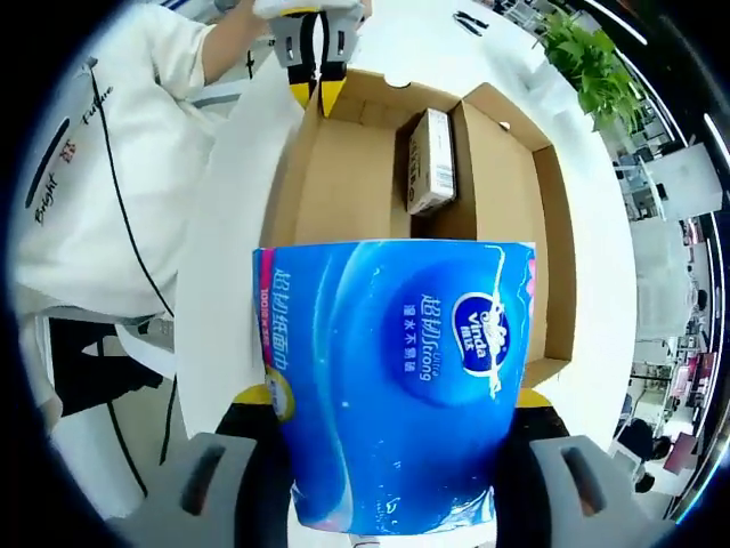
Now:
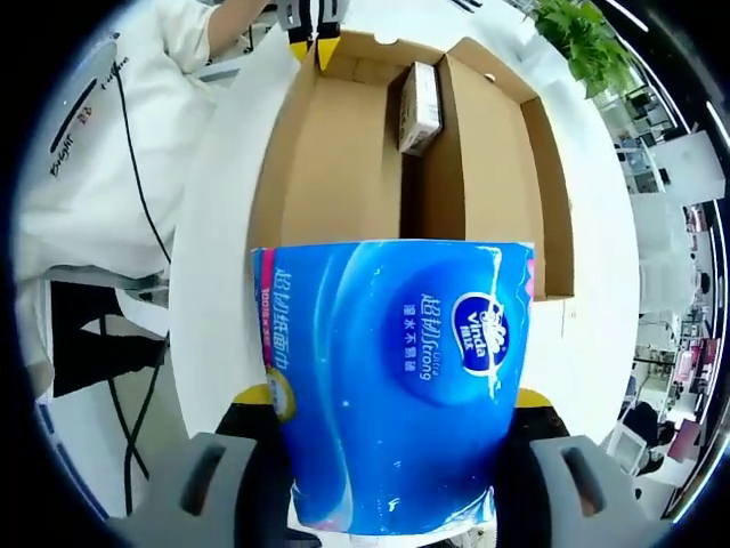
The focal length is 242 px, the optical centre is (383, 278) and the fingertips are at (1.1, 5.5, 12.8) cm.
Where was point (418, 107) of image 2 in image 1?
[430, 170]
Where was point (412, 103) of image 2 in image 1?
[423, 161]
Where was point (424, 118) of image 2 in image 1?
[437, 184]
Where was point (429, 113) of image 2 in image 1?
[442, 178]
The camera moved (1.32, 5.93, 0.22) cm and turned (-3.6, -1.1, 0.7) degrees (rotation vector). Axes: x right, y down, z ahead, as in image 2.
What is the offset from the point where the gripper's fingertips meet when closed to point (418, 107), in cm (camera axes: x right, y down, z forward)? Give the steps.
Same point in image 1: (430, 170)
Lens distortion: too large to triangulate
Depth ≈ 20.4 cm
Right of the camera ≈ 3.5 cm
Down from the camera ≈ -17.8 cm
Offset = (right, down, depth) − fingertips = (3.5, -17.8, 20.4) − (1.1, 5.5, 12.8) = (2.4, -23.3, 7.6) cm
Between the fingers? no
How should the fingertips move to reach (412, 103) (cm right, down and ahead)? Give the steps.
Same point in image 1: (423, 161)
Lens distortion: too large to triangulate
Depth ≈ 21.8 cm
Right of the camera ≈ 3.2 cm
Down from the camera ≈ -19.7 cm
Offset = (right, down, depth) − fingertips = (3.2, -19.7, 21.8) − (1.1, 5.5, 12.8) = (2.1, -25.2, 9.0) cm
Between the fingers? no
